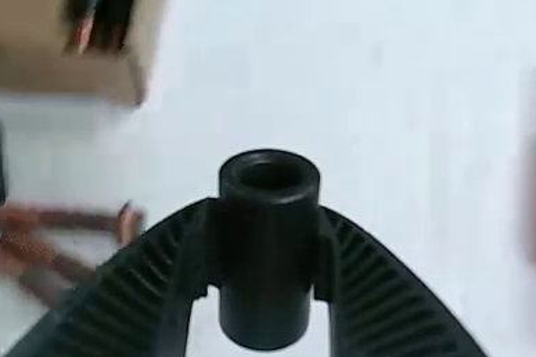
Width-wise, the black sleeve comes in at 2.3 centimetres.
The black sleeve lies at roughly 13.1 centimetres from the camera.
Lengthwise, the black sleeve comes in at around 4.4 centimetres.
